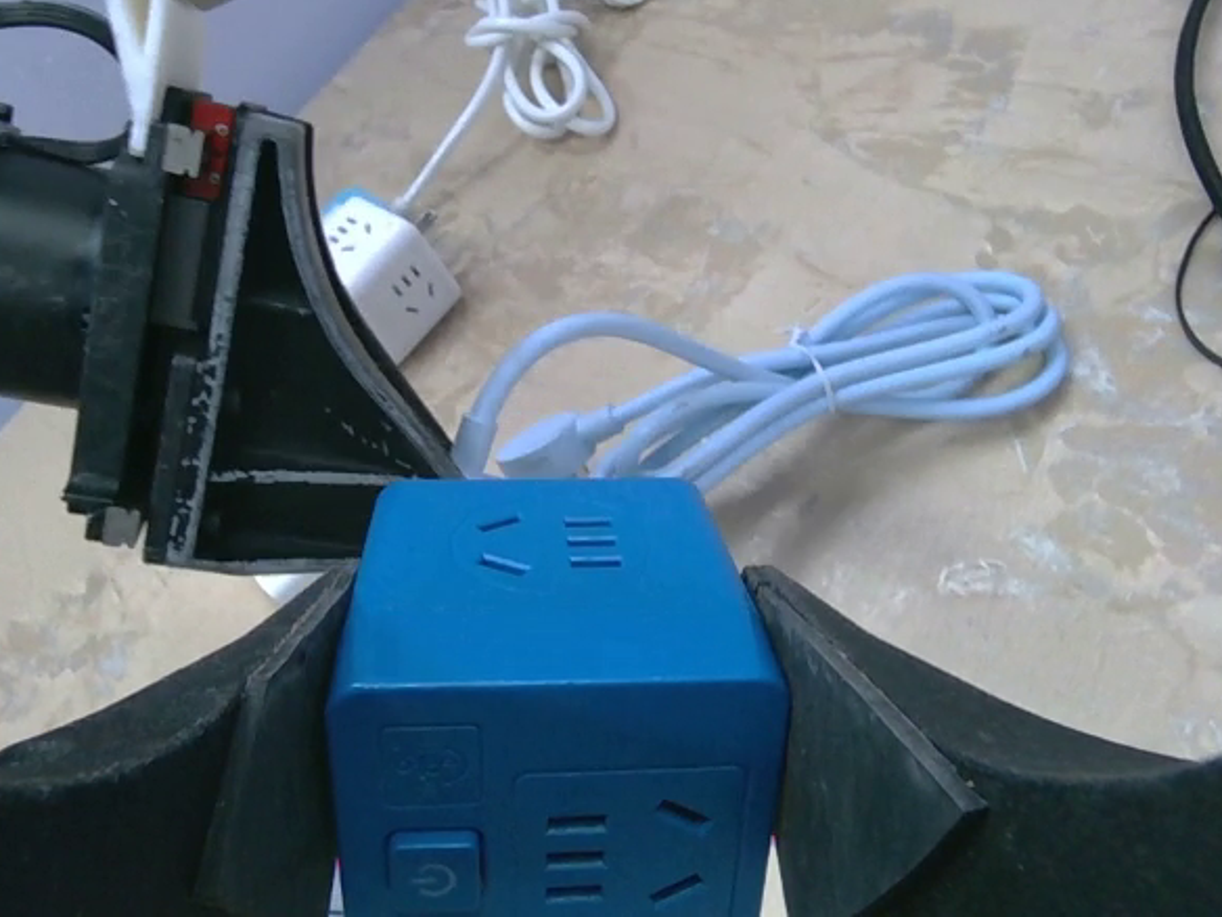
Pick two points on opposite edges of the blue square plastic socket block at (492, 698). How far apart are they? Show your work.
Physical size ≈ 5.6 cm
Edges: (329, 698), (787, 698)
Size in the image = 787 − 329 = 458 px
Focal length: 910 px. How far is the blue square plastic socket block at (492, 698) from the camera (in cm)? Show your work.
Depth = focal length × physical size / size in the image = 910 × 5.6 / 458 = 11.1 cm
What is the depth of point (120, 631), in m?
0.435
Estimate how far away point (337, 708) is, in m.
0.107
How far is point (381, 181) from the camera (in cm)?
55.2
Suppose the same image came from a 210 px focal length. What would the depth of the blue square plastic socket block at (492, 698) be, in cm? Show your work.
Depth = focal length × physical size / size in the image = 210 × 5.6 / 458 = 2.6 cm
